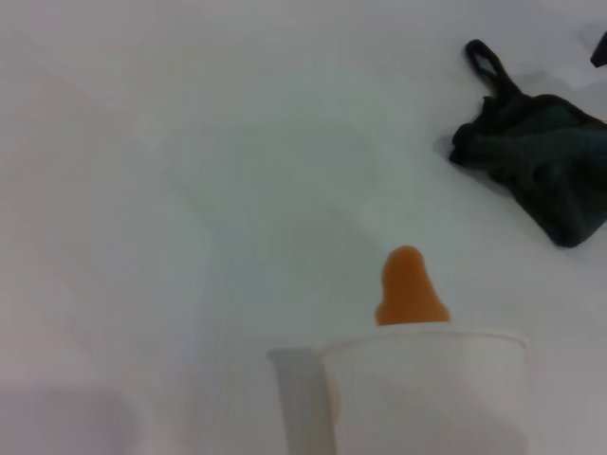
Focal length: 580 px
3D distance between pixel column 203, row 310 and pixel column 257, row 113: 11.0 centimetres
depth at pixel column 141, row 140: 25.5 centimetres
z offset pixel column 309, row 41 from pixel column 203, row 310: 10.2 centimetres
